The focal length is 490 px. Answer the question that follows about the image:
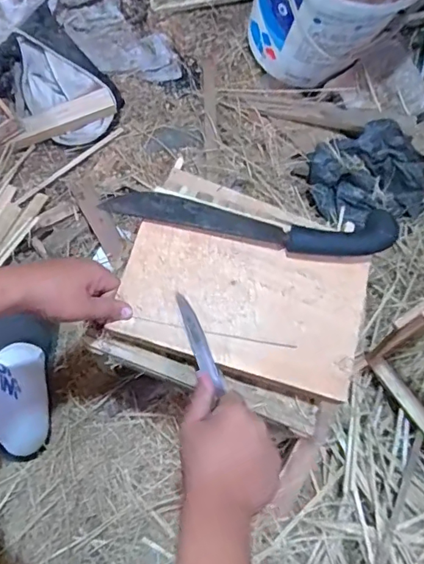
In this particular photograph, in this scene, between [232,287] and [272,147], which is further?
[272,147]

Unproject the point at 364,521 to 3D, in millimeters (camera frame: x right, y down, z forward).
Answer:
(218, 341, 719)

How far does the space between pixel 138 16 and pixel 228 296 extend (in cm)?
76.3

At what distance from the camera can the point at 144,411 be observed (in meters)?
0.754

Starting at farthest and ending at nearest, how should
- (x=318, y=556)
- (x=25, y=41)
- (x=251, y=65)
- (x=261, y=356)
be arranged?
(x=251, y=65)
(x=25, y=41)
(x=318, y=556)
(x=261, y=356)

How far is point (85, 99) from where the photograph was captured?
0.908 metres

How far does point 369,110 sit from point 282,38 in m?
0.226

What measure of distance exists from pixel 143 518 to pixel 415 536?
385 mm

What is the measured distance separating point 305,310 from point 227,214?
15.2 cm

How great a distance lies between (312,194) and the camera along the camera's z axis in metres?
0.917

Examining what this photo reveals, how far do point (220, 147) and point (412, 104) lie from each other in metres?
0.395

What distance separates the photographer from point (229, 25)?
42.18 inches

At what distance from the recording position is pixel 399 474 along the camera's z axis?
2.442 feet

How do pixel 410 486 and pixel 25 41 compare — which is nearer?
pixel 410 486

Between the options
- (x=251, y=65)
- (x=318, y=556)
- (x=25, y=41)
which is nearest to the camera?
(x=318, y=556)

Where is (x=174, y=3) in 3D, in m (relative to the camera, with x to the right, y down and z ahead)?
(-0.086, -0.644, 1.082)

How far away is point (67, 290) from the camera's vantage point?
489 mm

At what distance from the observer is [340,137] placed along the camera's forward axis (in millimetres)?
955

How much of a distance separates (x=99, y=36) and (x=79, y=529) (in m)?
0.908

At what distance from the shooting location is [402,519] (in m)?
0.711

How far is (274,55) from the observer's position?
96.9cm

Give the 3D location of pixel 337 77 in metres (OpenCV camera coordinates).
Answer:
(0.266, -0.435, 1.005)

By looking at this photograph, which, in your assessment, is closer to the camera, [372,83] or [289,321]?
[289,321]
